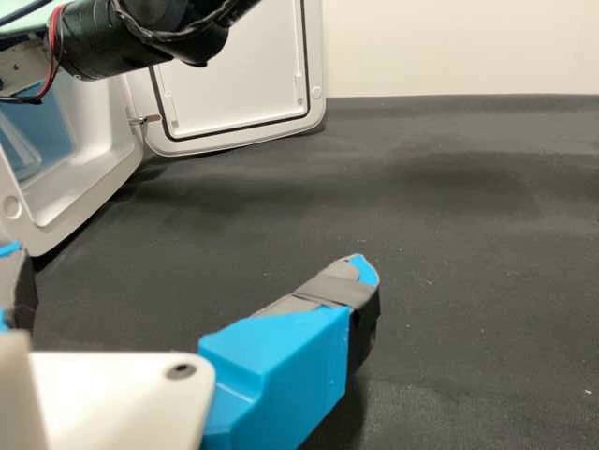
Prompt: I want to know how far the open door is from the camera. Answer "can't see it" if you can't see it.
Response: 57.3 cm

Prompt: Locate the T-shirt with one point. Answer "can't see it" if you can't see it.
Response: can't see it

